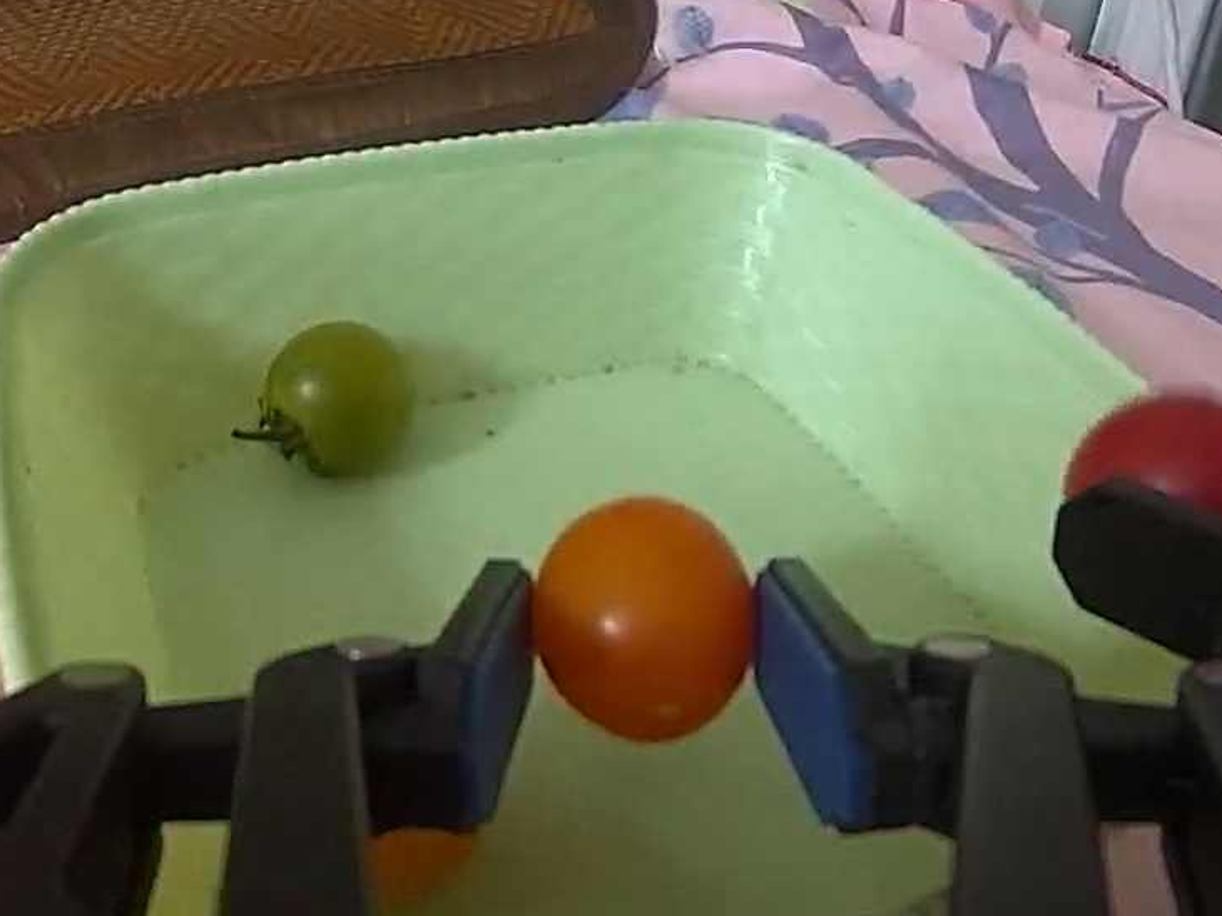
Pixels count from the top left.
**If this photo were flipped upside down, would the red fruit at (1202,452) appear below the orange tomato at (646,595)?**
yes

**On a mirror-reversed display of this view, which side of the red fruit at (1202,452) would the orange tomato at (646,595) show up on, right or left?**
right

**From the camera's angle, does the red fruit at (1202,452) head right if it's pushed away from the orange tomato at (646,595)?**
yes

